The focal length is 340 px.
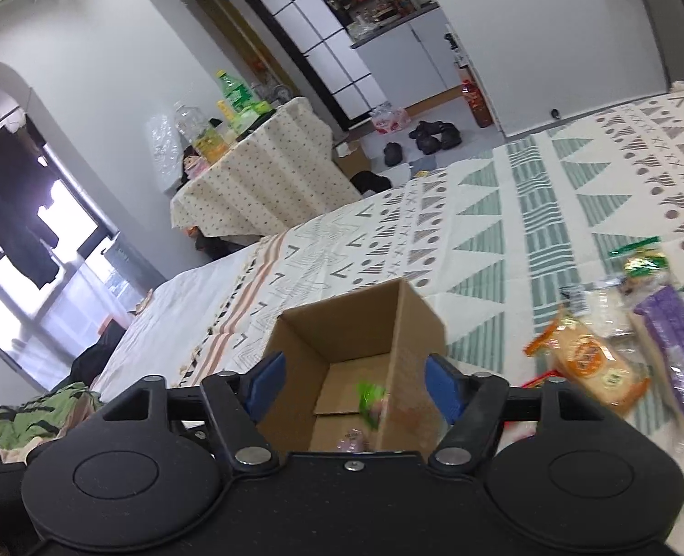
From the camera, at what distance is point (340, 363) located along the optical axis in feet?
1.256

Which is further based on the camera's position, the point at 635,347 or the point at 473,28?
the point at 473,28

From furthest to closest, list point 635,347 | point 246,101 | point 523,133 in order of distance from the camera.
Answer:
point 523,133 → point 246,101 → point 635,347

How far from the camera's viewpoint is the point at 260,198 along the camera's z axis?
93.3 centimetres

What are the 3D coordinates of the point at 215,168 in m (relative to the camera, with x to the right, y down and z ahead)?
(-0.353, -0.299, 0.862)

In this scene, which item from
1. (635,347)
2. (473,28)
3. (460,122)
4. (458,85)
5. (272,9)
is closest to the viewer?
(635,347)

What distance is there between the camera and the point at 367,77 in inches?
110.68

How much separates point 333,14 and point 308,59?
544mm

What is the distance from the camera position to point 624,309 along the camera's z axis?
20.5 centimetres

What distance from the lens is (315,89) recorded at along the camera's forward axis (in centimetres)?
304.5

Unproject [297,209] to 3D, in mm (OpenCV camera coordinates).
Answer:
(-130, -201, 983)

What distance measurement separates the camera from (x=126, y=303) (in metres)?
2.465

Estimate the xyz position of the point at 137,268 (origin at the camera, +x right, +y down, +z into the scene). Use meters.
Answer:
(-1.452, -0.061, 2.095)

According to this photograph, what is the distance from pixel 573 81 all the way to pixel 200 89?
1.839 metres

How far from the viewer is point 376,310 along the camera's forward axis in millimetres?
309

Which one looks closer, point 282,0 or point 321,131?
point 321,131

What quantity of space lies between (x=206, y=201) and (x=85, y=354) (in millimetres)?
1840

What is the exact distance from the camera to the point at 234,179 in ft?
2.904

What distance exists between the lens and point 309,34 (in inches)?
103.55

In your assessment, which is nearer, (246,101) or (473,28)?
(246,101)

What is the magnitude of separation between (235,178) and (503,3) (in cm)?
127.2

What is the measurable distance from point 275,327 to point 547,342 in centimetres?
25.6

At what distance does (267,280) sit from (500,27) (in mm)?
1365
